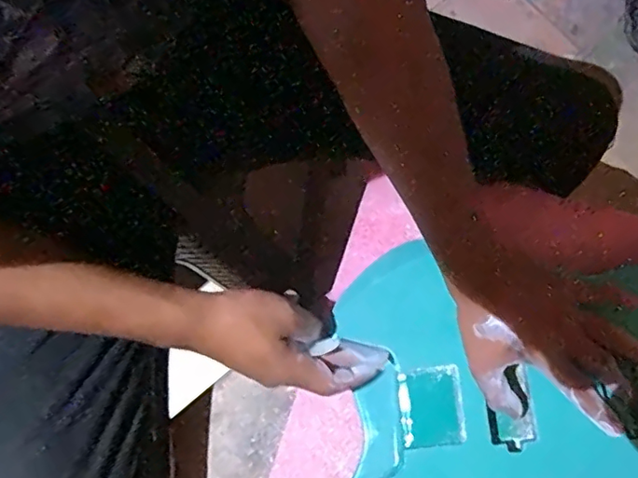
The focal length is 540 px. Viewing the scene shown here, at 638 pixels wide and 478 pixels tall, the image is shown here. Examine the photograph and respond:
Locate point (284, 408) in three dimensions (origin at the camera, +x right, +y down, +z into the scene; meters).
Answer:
(-0.027, 0.158, 0.523)

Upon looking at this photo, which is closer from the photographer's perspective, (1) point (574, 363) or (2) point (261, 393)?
(1) point (574, 363)

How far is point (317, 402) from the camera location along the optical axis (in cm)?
51.6

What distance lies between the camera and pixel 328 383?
0.445m

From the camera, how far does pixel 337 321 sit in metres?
0.490

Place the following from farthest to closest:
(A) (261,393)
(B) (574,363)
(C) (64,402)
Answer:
(A) (261,393) → (C) (64,402) → (B) (574,363)

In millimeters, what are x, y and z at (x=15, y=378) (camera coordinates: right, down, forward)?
(-219, 104, 459)

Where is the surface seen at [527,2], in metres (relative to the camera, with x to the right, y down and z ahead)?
(0.445, -0.505, 1.074)

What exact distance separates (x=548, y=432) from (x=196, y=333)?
0.961 feet

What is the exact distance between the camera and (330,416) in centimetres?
50.9

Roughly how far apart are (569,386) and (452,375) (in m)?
0.098

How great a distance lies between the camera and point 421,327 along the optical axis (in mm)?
478

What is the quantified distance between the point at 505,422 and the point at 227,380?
267mm

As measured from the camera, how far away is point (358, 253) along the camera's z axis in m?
0.554

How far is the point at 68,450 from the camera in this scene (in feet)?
1.489

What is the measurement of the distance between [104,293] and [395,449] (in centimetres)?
25.5

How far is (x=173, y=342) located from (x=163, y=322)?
0.023 metres

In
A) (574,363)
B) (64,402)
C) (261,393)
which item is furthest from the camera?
(261,393)

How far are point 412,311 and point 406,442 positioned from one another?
11.0cm

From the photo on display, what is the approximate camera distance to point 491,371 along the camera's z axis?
42.5cm

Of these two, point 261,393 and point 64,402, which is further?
point 261,393

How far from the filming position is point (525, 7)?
1.072 meters
